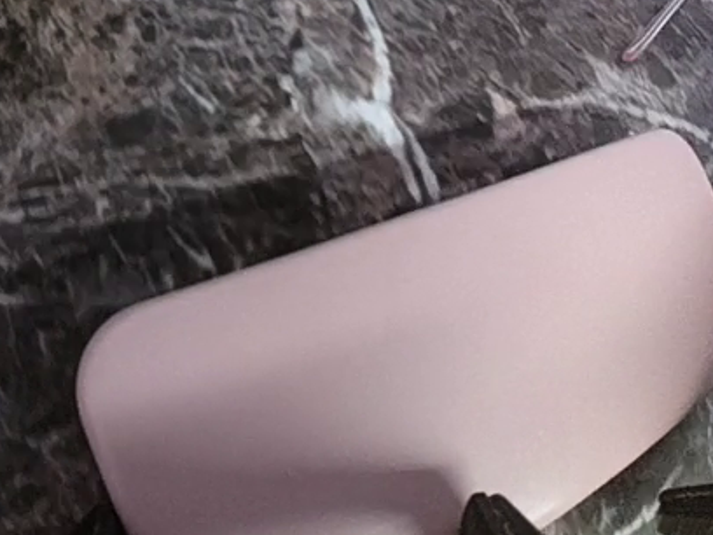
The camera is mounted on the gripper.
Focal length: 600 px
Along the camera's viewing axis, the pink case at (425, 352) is 10.5cm out.
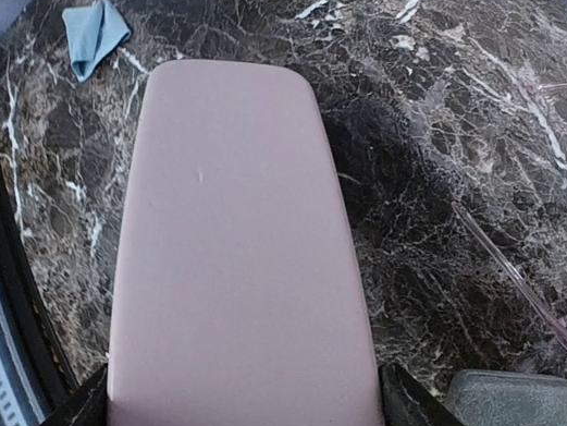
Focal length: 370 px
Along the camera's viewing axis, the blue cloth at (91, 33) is 30.0cm out.
